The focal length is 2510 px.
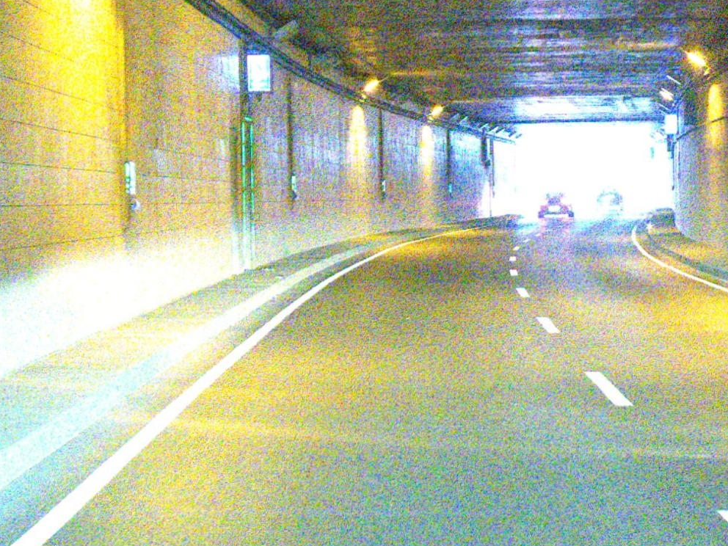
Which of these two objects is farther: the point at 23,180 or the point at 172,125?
the point at 172,125

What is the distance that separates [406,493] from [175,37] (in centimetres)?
1570

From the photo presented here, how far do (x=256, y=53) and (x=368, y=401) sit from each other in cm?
2110

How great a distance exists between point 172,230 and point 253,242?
10.3 meters

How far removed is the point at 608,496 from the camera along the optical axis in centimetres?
1230

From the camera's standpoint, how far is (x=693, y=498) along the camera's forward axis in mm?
12315

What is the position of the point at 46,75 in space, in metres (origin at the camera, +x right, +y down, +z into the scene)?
(-2.35, -1.46, 18.71)

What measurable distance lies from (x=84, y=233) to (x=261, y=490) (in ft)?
26.5

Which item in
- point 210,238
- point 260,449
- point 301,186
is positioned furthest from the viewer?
point 301,186

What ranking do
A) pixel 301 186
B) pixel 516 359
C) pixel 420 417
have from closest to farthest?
pixel 420 417 < pixel 516 359 < pixel 301 186

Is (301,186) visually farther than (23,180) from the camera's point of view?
Yes

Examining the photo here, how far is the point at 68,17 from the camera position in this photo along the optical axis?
64.4ft

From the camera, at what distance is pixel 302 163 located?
47209 mm

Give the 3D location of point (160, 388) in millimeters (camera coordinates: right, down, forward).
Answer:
(-1495, 842, 18565)

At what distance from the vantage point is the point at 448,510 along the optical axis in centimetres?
1189

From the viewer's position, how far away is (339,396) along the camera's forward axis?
18004 millimetres

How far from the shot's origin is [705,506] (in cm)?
1214

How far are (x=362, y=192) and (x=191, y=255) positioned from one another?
113ft

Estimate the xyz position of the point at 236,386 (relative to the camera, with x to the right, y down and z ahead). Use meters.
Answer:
(-0.95, 0.84, 18.79)

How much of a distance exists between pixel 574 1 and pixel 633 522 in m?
31.5

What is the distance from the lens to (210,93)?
31.5 metres

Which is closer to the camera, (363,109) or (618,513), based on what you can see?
(618,513)

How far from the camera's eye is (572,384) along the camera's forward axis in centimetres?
1959
